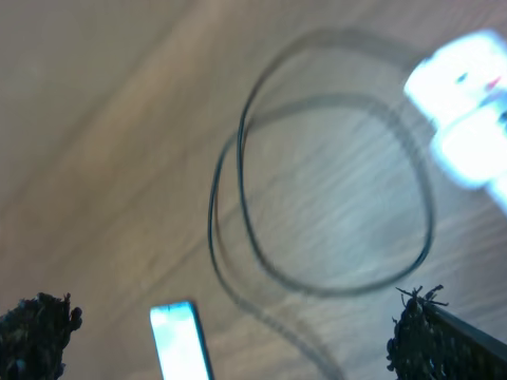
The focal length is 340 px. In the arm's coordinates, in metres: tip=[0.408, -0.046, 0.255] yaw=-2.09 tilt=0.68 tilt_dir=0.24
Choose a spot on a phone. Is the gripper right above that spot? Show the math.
Phone: pixel (174, 321)
Going straight down, the gripper lands at: (372, 237)
Error right in the image ≈ -0.233 m
Error up in the image ≈ -0.116 m
Image right, in the arm's axes = (cos(yaw), sin(yaw)) = (cos(-2.09), sin(-2.09)) = (-0.496, -0.868)
Image up, in the arm's axes = (-sin(yaw), cos(yaw)) = (0.868, -0.496)
Move = error right × image right + error up × image up = -0.233 × (-0.496, -0.868) + (-0.116) × (0.868, -0.496) = (0.015, 0.260) m
Target = tip + move = (0.408, -0.046) + (0.015, 0.260) = (0.423, 0.214) m
Distance to move = √(0.015² + 0.260²) = 0.260 m
Lined up (within 0.02 m)? 0.260 ≥ 0.02, so no
